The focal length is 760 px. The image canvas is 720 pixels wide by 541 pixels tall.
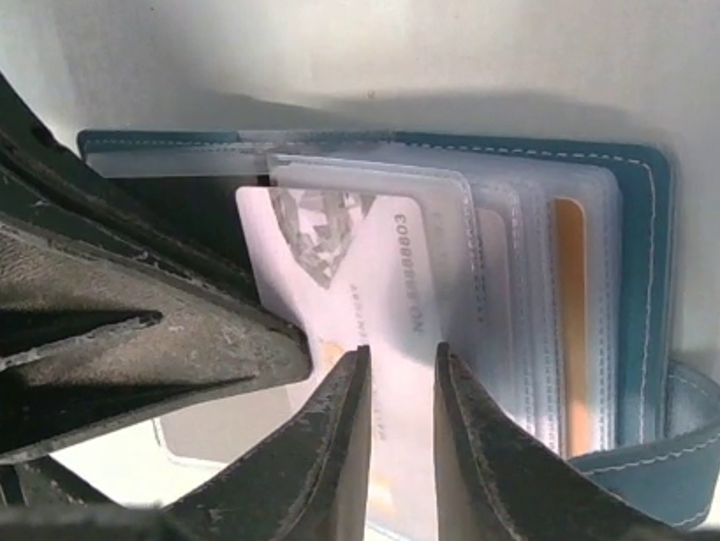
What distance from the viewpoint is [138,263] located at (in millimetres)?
172

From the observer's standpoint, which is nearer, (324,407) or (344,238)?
(324,407)

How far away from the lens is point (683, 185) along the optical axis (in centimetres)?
12.6

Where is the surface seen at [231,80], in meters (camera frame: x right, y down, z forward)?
(-0.031, -0.047, 0.190)

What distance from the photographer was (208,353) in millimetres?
181

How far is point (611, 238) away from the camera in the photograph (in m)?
0.129

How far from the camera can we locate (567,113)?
0.445 ft

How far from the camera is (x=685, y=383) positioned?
13.7 cm

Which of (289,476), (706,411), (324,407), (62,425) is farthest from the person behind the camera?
(62,425)

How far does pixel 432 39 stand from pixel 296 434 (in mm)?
85

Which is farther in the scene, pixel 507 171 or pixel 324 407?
pixel 507 171

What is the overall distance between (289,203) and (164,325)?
4.2 cm

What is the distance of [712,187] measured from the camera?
12.3cm

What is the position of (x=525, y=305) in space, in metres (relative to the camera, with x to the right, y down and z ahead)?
(0.030, 0.006, 0.138)

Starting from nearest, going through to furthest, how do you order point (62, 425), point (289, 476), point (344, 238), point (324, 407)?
1. point (289, 476)
2. point (324, 407)
3. point (344, 238)
4. point (62, 425)

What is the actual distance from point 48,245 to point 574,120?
111 millimetres

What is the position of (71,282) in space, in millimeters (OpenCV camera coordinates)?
(-64, 3, 173)

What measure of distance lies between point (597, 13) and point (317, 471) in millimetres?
89

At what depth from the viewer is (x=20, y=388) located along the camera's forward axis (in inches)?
7.39

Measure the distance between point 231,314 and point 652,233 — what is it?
0.307 feet

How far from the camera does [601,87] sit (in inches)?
5.10

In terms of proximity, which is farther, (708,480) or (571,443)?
(571,443)
